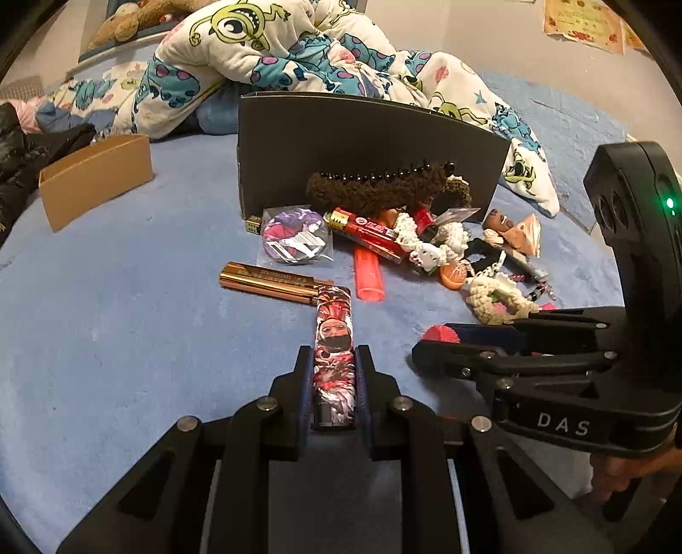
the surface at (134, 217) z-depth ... 0.240 meters
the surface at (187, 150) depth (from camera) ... 0.455 meters
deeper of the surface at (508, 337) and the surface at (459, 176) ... the surface at (459, 176)
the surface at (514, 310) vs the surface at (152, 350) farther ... the surface at (514, 310)
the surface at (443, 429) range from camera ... 0.068 meters
